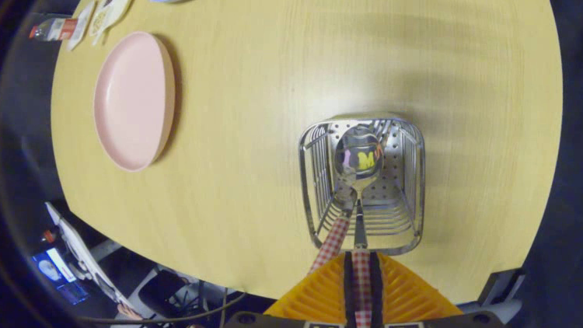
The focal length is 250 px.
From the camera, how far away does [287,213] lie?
0.972 feet

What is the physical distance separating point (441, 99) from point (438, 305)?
0.225 m

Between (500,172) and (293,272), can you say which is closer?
(500,172)

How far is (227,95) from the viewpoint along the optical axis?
0.282 meters

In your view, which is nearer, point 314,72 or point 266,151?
point 314,72

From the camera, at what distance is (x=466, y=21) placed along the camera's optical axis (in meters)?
0.178

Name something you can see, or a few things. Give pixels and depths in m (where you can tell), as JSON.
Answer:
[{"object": "shiny metal spoon", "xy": [358, 162]}, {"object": "pale wooden table", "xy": [301, 57], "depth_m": 0.247}, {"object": "empty round pink plate", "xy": [134, 101]}, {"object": "silver wire cutlery holder", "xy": [410, 190]}, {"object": "fork", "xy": [331, 240]}]

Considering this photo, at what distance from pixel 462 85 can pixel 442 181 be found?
0.124m

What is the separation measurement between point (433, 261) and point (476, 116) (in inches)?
8.47

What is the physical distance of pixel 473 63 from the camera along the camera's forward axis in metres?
0.191

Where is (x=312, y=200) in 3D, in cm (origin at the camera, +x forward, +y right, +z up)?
(28.6, 2.2, -4.7)

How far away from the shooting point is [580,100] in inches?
12.16

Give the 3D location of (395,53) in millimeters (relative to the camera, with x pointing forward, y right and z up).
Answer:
(217, 99, 131)

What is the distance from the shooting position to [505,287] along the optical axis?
236mm

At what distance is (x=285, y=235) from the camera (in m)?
0.305

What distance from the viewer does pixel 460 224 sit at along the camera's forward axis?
0.241m

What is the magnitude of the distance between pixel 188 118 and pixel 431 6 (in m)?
0.328
